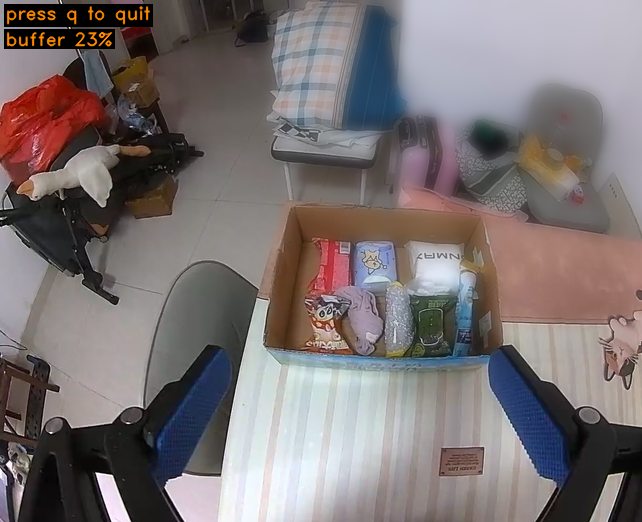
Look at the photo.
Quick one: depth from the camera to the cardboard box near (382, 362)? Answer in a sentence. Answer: Seen from the camera, the cardboard box near (382, 362) lies at a depth of 0.420 meters.
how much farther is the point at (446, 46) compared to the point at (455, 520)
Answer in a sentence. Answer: The depth offset of the point at (446, 46) relative to the point at (455, 520) is 0.601 meters.
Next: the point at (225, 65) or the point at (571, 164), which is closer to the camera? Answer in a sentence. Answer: Of the two, the point at (225, 65) and the point at (571, 164), the one nearest the camera is the point at (571, 164).
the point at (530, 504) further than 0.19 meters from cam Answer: Yes
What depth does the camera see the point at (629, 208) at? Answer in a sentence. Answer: From the lens, the point at (629, 208) is about 0.802 meters away.
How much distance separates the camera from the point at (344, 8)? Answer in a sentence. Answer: Seen from the camera, the point at (344, 8) lies at a depth of 1.051 meters.
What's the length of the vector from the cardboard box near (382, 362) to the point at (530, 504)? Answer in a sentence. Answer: Measured point to point, the cardboard box near (382, 362) and the point at (530, 504) are 0.392 meters apart.
